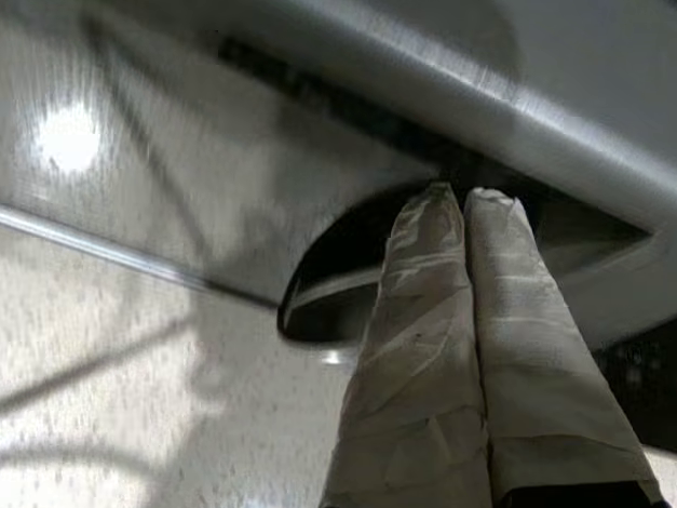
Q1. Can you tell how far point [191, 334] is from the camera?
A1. 356 mm

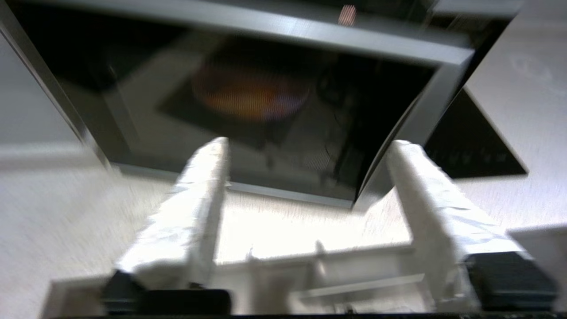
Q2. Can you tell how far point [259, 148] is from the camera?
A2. 369 mm

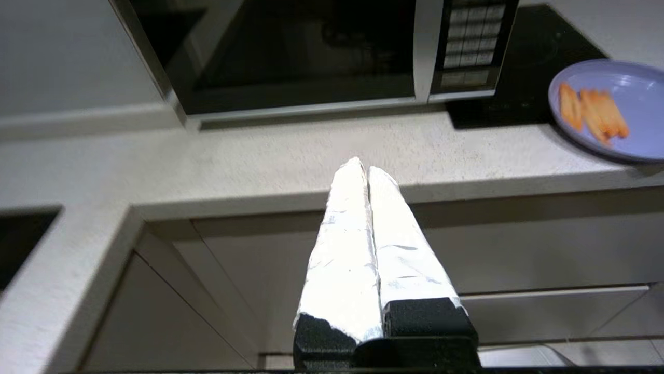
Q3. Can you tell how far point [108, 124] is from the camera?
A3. 598 mm

